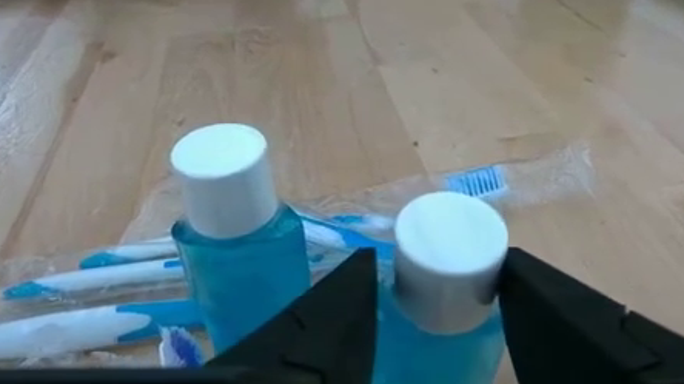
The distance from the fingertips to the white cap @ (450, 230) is 0.015 metres.
